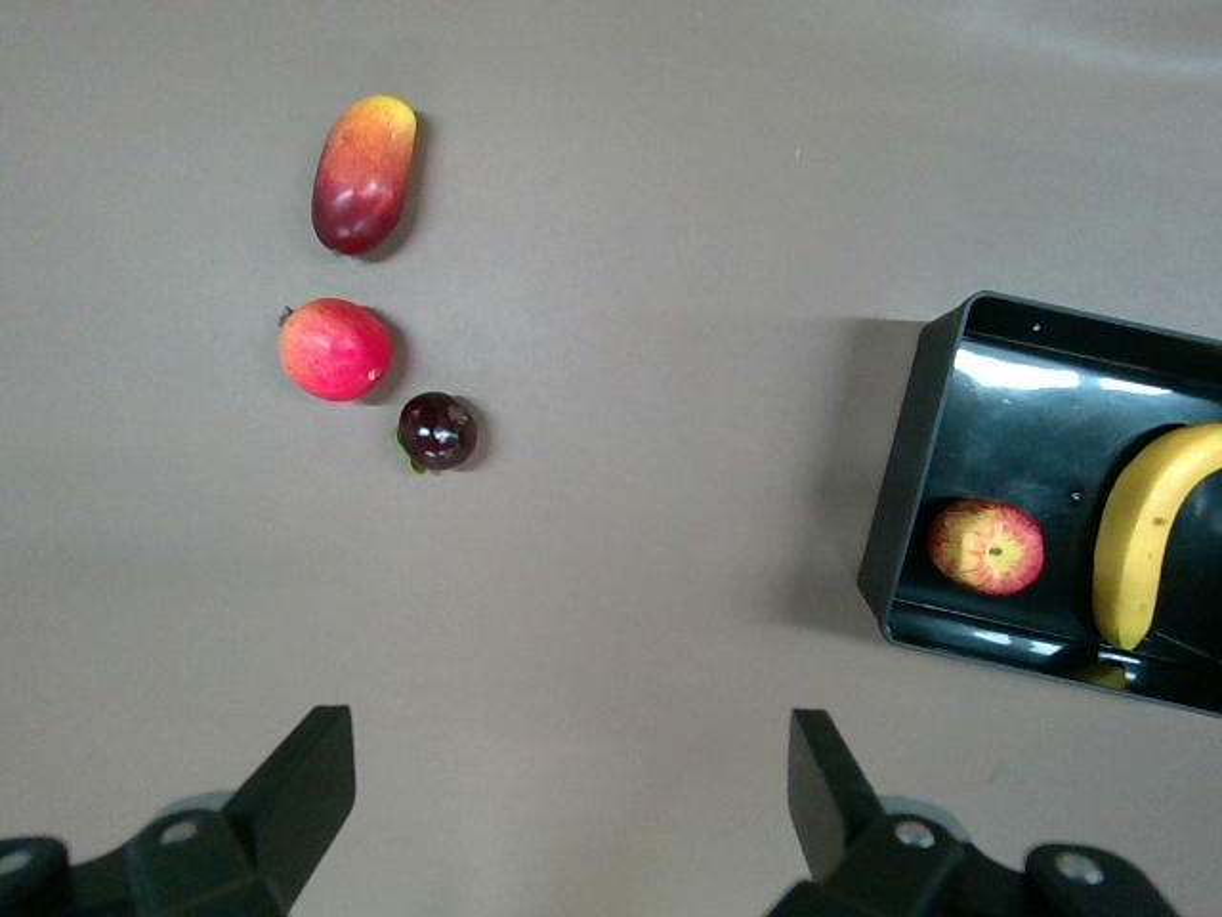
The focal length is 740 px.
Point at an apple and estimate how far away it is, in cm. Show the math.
Pixel: (984, 549)
Edges: (986, 499), (986, 595)
Size in pixels = 595 - 499 = 96 px
Real size ≈ 6.9 cm
Depth = focal length · real size / size in pixels = 740 · 6.9 / 96 = 53.2 cm
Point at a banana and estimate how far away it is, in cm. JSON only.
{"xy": [1144, 541], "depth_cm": 54.2}
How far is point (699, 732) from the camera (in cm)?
61.8
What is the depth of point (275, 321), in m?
0.605
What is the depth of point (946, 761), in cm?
60.9
